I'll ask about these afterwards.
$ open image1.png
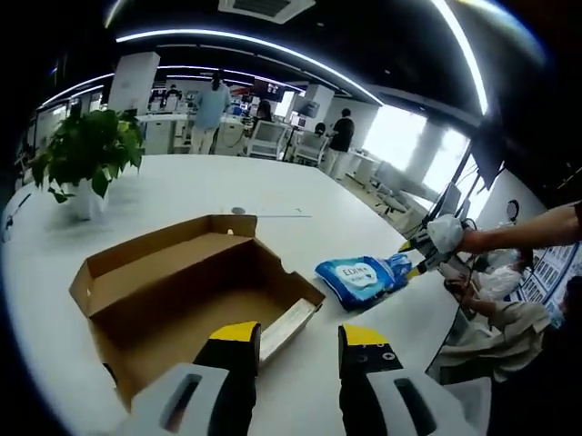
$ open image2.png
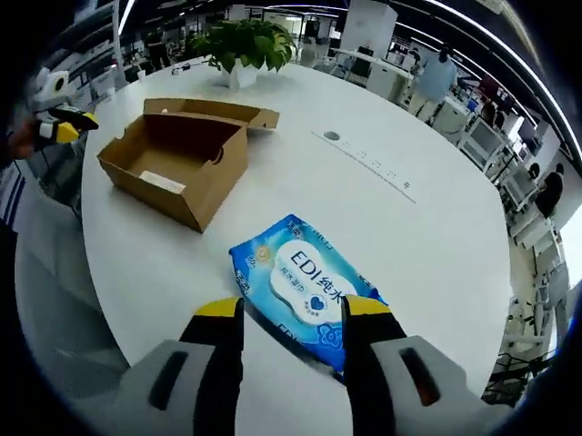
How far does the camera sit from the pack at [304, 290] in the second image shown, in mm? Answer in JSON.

{"answer_mm": 193}

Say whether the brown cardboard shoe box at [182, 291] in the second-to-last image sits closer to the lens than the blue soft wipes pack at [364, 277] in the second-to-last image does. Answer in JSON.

{"answer": true}

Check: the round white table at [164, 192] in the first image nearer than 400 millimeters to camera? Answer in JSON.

{"answer": false}

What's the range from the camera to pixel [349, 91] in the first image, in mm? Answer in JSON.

{"answer_mm": 4141}

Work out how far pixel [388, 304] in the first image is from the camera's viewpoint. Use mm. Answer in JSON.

{"answer_mm": 417}

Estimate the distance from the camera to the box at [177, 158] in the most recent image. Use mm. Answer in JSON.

{"answer_mm": 342}

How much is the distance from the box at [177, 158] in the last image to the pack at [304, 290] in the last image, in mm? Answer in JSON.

{"answer_mm": 357}

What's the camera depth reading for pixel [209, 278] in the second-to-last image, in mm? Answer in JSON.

{"answer_mm": 270}

